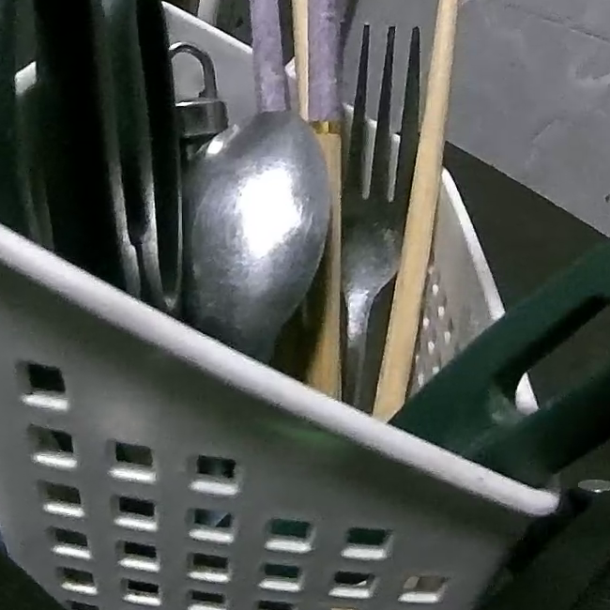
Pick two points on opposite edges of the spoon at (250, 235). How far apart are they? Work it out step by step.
Physical span: about 2.9 cm
Edges: (185, 234), (326, 237)
Span in the image = sqrt((326 - 185)^2 + (237 - 234)^2) = 141 px
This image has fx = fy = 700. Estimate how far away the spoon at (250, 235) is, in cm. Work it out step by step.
Distance = focal length * physical span / span in the image = 700 * 2.9 / 141 = 14.4 cm
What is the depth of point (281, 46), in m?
0.161
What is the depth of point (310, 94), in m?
0.154
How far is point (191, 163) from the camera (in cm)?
15.3
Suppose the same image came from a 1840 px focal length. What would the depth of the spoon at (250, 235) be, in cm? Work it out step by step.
Distance = focal length * physical span / span in the image = 1840 * 2.9 / 141 = 37.8 cm
